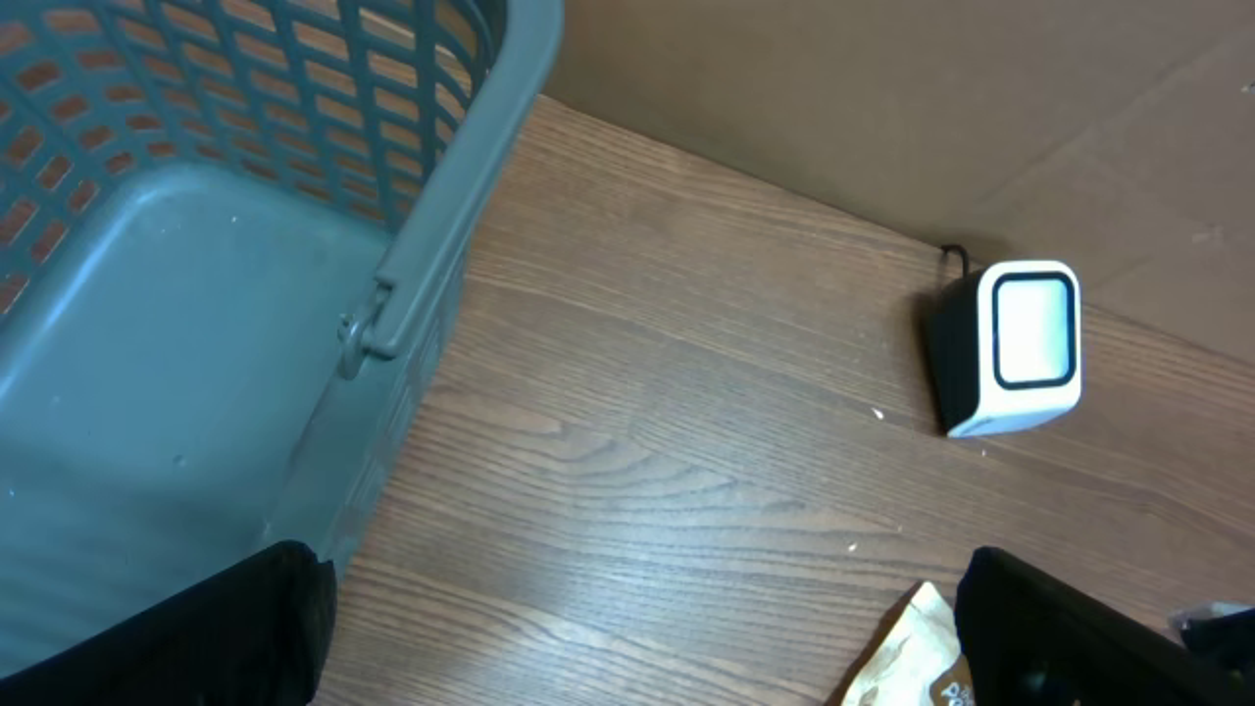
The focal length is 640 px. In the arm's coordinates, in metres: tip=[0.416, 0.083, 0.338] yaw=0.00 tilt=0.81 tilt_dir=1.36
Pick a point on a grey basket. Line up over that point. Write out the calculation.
Grey basket: pixel (238, 216)
Going straight down, the gripper lands at: (514, 573)
Offset right in the image ~ -0.202 m
Offset up in the image ~ 0.229 m
Image right, in the arm's axes = (cos(yaw), sin(yaw)) = (cos(0.00), sin(0.00)) = (1.000, 0.000)
Image up, in the arm's axes = (-sin(yaw), cos(yaw)) = (0.000, 1.000)
Move = offset right * image right + offset up * image up = -0.202 * (1.000, 0.000) + 0.229 * (0.000, 1.000) = (-0.202, 0.229) m
New position = tip + move = (0.416, 0.083) + (-0.202, 0.229) = (0.214, 0.312) m
Distance to move = sqrt((-0.202)**2 + 0.229**2) = 0.305 m
Lined up before the move (within 0.02 m)? 0.305 >= 0.02, so no
